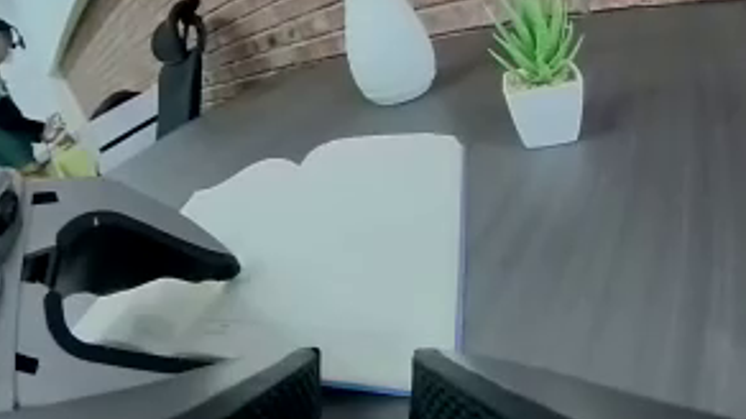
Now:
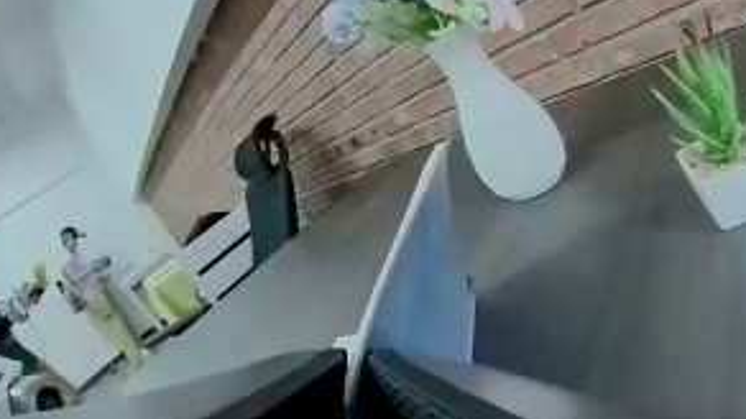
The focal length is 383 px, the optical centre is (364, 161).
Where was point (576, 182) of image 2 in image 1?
[435, 97]
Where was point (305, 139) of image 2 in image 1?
[226, 29]
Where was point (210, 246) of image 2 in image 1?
[116, 124]
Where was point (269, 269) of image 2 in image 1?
[162, 145]
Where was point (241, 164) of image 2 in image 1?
[157, 45]
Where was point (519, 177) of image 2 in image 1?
[388, 83]
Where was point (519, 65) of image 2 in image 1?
out of view
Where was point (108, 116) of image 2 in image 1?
out of view
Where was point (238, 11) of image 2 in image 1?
out of view
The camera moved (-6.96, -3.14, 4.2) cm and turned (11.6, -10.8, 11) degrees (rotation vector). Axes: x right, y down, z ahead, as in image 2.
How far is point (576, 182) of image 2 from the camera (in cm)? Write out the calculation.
Same point in image 1: (435, 97)
Lens distortion: too large to triangulate
Estimated depth ≈ 38.0 cm
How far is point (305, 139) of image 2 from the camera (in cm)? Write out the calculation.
Same point in image 1: (226, 29)
Lens distortion: too large to triangulate
Estimated depth ≈ 124.7 cm
